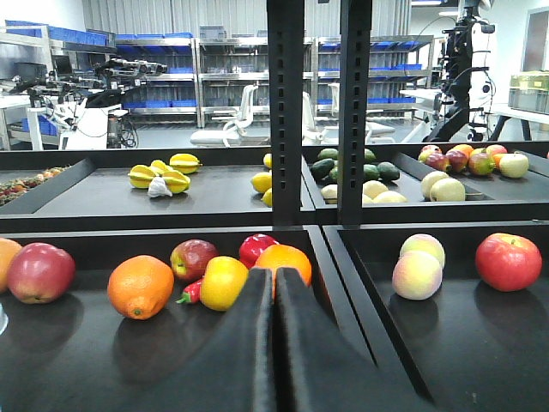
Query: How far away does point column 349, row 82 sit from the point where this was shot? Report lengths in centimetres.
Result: 74.8 cm
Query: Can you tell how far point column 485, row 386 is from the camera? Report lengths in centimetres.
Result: 48.4 cm
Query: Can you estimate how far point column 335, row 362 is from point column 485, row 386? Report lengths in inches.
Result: 19.8 in
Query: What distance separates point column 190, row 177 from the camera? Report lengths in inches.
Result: 56.1 in
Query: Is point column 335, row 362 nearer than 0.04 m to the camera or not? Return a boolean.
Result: false
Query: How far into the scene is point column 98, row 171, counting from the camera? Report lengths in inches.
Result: 60.4 in
